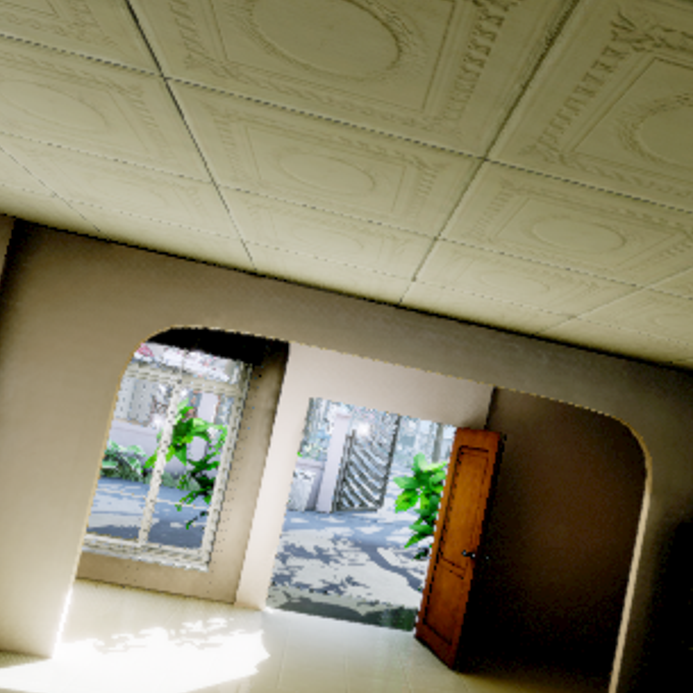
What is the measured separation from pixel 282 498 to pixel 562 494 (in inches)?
111

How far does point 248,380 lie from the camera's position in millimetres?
7234

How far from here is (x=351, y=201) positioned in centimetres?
308

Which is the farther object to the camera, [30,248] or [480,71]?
[30,248]

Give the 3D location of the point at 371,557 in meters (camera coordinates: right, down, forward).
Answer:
(0.51, 3.85, 12.97)

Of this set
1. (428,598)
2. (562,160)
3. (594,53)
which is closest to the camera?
(594,53)

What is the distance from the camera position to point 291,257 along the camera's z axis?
4.45 m

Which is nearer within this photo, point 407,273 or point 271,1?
point 271,1

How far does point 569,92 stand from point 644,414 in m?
3.96

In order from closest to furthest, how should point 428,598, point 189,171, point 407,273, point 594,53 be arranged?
point 594,53, point 189,171, point 407,273, point 428,598

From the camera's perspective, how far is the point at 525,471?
720cm

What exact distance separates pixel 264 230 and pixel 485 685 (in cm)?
423

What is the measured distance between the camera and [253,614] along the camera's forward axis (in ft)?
22.3

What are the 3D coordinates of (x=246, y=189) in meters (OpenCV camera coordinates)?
(-0.41, -0.67, 3.28)

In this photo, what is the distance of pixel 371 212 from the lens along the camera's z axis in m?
3.17

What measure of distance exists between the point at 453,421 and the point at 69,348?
365cm

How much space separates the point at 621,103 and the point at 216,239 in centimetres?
302

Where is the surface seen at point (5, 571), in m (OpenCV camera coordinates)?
(-2.20, 1.50, 4.99)

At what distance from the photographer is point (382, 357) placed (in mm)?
5187

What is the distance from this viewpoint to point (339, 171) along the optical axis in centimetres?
276

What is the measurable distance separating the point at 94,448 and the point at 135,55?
3.42m

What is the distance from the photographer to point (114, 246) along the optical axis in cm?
524

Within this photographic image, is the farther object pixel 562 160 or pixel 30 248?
pixel 30 248
